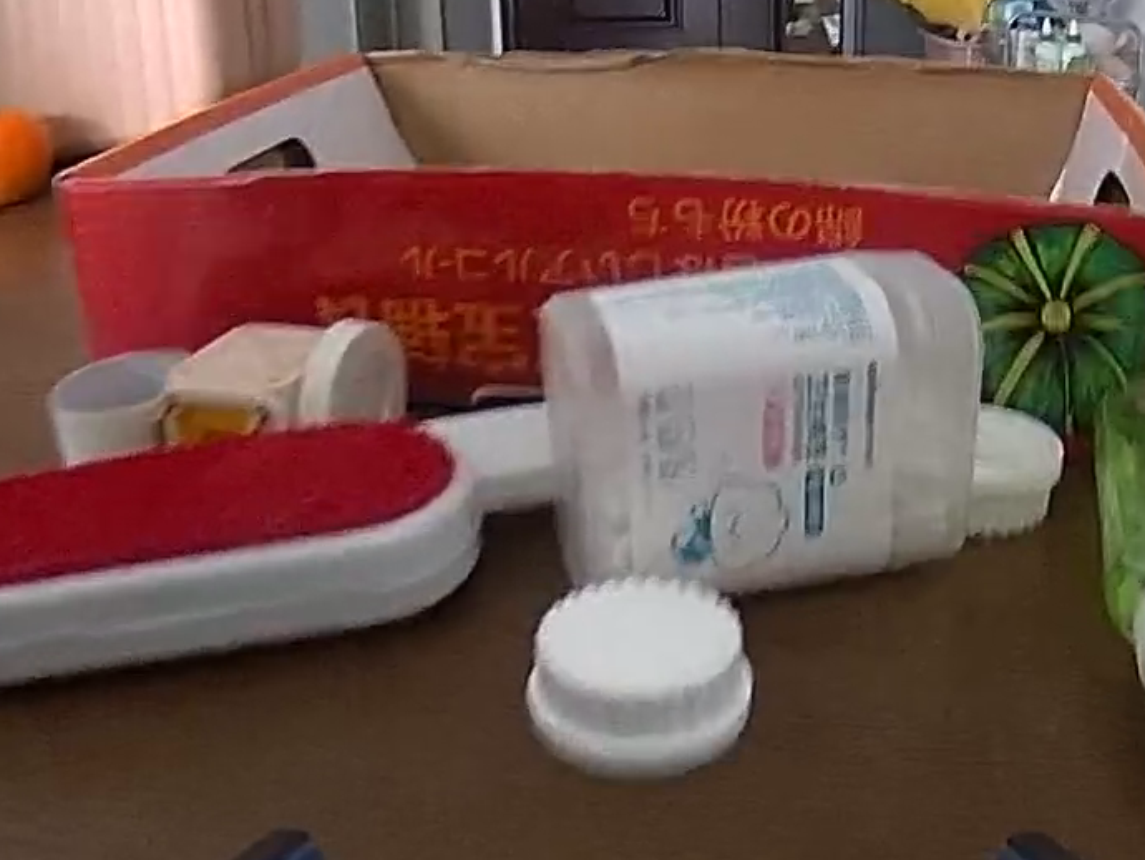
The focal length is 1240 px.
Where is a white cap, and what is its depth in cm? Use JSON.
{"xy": [636, 679], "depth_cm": 21.3}
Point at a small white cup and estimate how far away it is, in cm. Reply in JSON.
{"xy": [113, 404], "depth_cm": 31.6}
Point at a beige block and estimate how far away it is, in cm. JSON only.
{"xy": [238, 386], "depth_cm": 28.6}
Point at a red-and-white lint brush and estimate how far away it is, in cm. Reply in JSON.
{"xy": [199, 548], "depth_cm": 23.0}
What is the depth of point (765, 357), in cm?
22.9
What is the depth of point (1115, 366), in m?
0.30
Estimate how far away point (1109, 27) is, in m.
1.94
